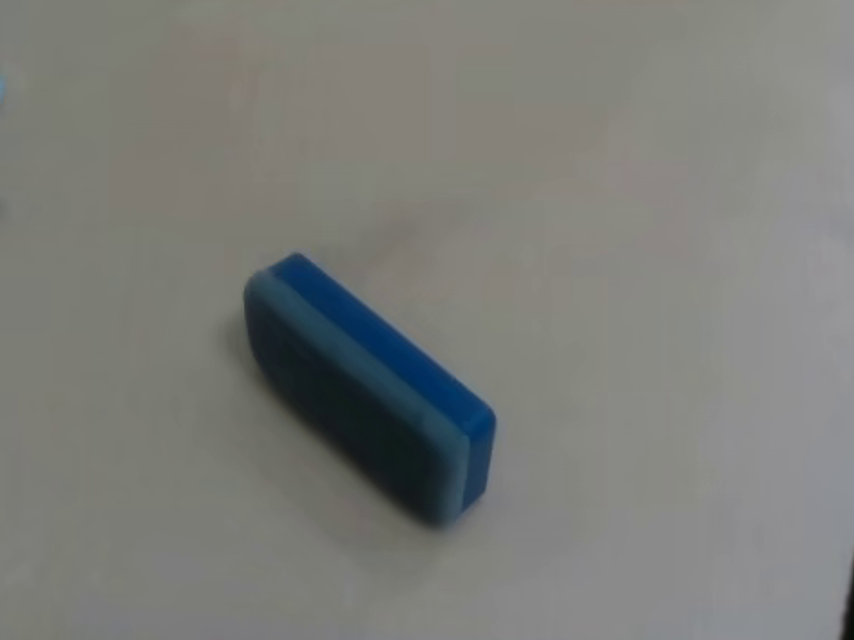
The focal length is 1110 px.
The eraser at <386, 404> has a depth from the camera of 376 millimetres.
